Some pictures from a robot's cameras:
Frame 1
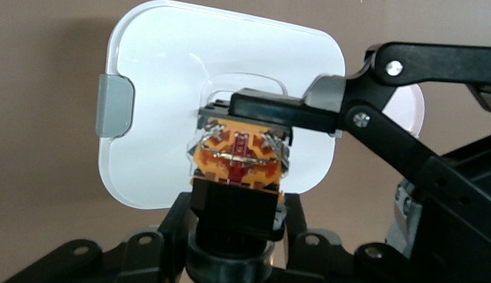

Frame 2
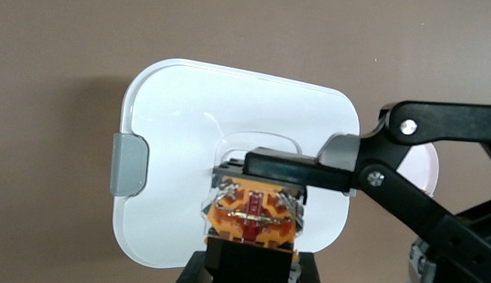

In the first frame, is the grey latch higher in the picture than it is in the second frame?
yes

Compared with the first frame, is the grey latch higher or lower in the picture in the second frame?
lower

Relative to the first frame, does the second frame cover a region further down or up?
up

